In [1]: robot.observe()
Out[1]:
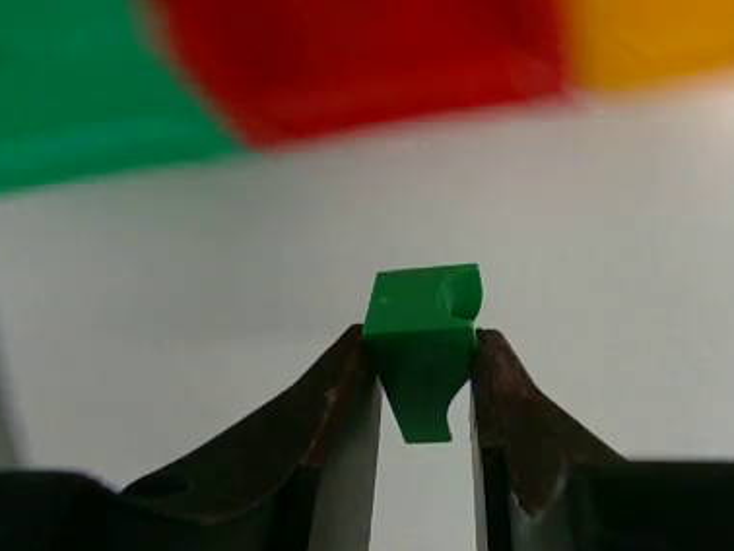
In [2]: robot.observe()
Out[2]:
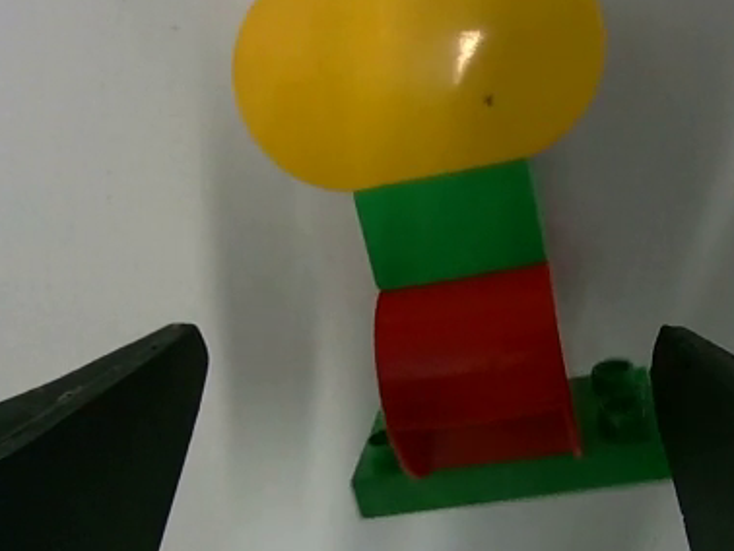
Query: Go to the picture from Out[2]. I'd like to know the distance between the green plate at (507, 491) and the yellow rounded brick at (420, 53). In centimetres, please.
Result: 8.3
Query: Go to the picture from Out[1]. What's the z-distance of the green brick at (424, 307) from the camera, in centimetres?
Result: 12.9
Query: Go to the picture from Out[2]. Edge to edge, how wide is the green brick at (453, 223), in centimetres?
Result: 1.9
